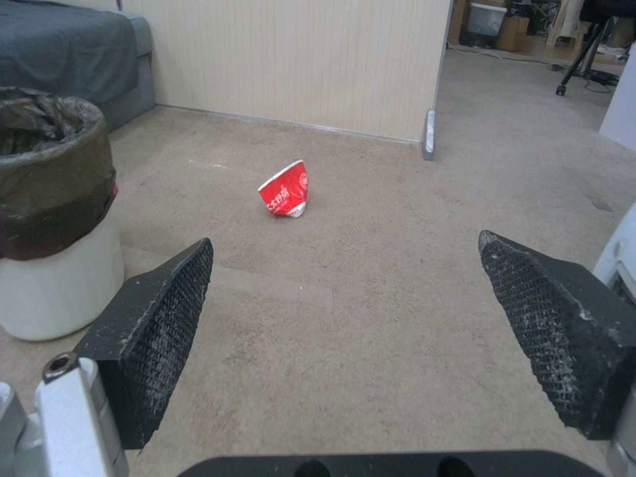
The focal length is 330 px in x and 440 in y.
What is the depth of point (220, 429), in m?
0.428
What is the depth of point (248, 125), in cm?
139.5
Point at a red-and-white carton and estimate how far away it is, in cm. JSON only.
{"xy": [286, 191], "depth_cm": 89.1}
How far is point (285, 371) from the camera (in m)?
0.501
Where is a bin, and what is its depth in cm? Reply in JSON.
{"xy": [60, 285], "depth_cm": 52.4}
